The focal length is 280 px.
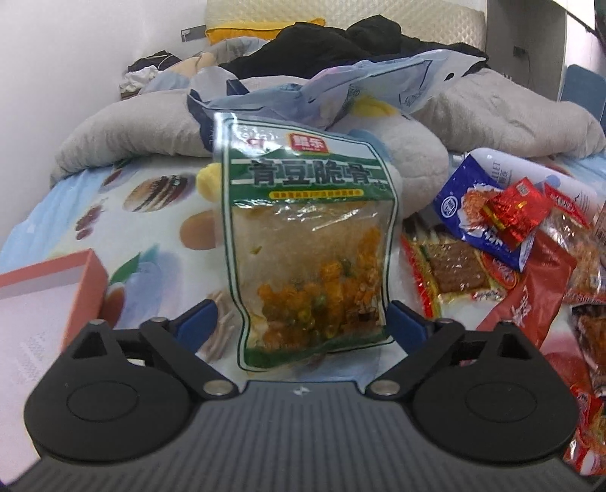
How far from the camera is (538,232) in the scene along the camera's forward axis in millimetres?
203

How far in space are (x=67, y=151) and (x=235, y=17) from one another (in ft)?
4.607

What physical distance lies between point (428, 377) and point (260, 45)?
4.338 ft

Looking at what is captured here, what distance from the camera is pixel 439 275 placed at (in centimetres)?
21.1

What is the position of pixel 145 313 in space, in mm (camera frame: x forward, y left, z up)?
(193, 124, -60)

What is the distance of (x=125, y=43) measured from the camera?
3.647 ft

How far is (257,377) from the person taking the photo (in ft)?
0.512

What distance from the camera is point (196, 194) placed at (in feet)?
1.057

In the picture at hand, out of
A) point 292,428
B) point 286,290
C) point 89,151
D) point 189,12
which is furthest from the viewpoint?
point 189,12

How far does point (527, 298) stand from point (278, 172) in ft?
0.680

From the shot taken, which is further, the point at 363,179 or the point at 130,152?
the point at 130,152

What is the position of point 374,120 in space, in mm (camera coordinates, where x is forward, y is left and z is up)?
(225, -62, 102)

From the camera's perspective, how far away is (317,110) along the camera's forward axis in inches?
8.15

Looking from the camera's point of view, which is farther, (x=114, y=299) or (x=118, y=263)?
(x=118, y=263)

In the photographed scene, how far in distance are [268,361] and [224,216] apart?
7.8 centimetres

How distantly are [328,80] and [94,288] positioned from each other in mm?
247

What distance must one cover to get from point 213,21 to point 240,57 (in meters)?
1.230

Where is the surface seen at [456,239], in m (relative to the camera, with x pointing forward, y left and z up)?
(0.241, -0.146, -0.002)

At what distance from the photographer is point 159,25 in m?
1.293

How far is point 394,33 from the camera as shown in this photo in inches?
22.87

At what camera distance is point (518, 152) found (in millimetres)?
372

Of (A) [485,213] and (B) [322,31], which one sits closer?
(A) [485,213]

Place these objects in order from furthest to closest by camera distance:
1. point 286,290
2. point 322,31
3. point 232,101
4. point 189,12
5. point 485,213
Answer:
point 189,12 → point 322,31 → point 485,213 → point 232,101 → point 286,290
